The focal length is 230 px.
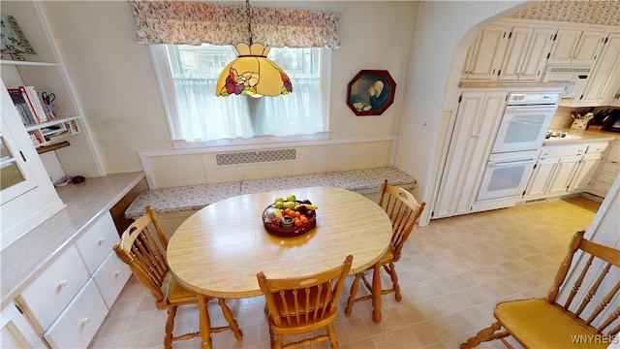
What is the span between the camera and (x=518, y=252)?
2303 mm

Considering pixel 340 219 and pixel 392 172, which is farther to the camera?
pixel 392 172

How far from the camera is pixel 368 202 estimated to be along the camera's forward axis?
1.78 m

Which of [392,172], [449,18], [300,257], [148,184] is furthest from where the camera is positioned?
[392,172]

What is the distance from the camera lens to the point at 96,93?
2.06 m

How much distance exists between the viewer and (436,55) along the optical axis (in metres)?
2.25

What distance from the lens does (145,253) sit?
132 centimetres

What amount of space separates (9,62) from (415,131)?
336 cm

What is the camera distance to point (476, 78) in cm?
237

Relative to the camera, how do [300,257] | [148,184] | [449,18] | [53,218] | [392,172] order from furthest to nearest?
[392,172] > [148,184] > [449,18] > [53,218] > [300,257]

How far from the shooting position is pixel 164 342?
147cm

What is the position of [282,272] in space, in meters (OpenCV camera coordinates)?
(-0.14, 0.49, 1.15)

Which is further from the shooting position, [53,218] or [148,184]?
[148,184]

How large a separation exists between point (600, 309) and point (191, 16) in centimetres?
318

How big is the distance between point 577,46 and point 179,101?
439cm

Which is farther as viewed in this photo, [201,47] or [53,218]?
[201,47]

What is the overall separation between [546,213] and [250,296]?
3.84 meters

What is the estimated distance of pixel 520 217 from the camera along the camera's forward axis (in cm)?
288

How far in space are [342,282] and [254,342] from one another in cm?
94

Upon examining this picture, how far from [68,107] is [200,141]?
1.06 meters

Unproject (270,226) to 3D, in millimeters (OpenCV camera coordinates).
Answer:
(-241, 319, 1407)

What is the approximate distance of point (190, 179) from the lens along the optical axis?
2562mm

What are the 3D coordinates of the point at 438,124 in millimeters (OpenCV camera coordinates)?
(1293, -503, 2307)
